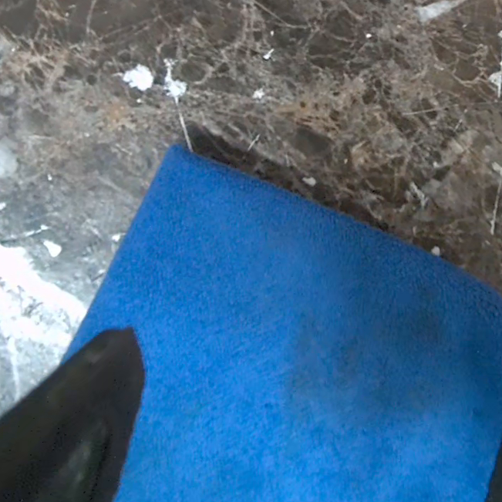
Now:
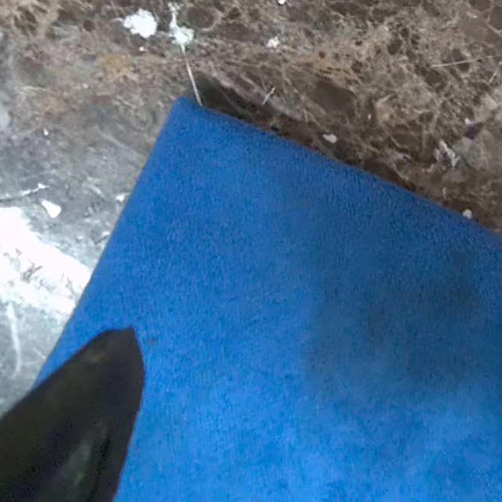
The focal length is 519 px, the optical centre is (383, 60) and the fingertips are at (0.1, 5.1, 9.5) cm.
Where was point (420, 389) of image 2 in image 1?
[389, 416]
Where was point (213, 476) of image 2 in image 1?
[196, 501]
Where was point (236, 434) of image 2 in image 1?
[218, 461]
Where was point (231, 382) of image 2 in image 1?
[215, 410]
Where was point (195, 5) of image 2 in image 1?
[188, 61]
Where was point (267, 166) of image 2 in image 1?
[251, 208]
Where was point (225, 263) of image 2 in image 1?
[210, 297]
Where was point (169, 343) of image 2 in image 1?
[157, 374]
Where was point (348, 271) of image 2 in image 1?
[324, 305]
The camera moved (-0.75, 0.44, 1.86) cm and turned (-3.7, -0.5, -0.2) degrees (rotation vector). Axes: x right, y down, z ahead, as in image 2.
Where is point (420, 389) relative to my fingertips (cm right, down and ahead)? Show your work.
Same point in image 1: (389, 416)
Lens distortion: small
Corrected for the turn = (389, 416) rotated by (3.7, 0.5, 0.2) degrees = (392, 369)
Shift in x = 392 − 420 = -28 px
Pixels from centre = 392 − 383 = 9 px
Depth = (focal length × move right − pixels from centre × move ahead) ÷ shift = (519 × (-0.75) − 9 × 1.86) ÷ (-28) = (-389.25 − 16.74) ÷ (-28) = -405.99 ÷ (-28) = 14.5 cm
Right of the camera ≈ 1.0 cm
Down from the camera ≈ 8.6 cm
From the fingertips = (right, down, depth) − fingertips = (1.0, 8.6, 14.5) − (0.1, 5.1, 9.5) = (0.9, 3.5, 5.0) cm
Between the fingers? no
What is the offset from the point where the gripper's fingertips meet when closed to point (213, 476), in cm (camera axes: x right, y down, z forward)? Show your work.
Same point in image 1: (196, 501)
Lens distortion: small
Corrected for the turn = (196, 501) rotated by (3.7, 0.5, 0.2) degrees = (209, 444)
Shift in y = 444 − 476 = -32 px
Pixels from centre = 444 − 60 = 384 px
Depth = (focal length × move down − pixels from centre × move ahead) ÷ shift = (519 × 0.44 − 384 × 1.86) ÷ (-32) = (228.36 − 714.24) ÷ (-32) = -485.88 ÷ (-32) = 15.2 cm
Right of the camera ≈ -5.0 cm
Down from the camera ≈ 11.4 cm
From the fingertips = (right, down, depth) − fingertips = (-5.0, 11.4, 15.2) − (0.1, 5.1, 9.5) = (-5.1, 6.3, 5.7) cm
Between the fingers? no
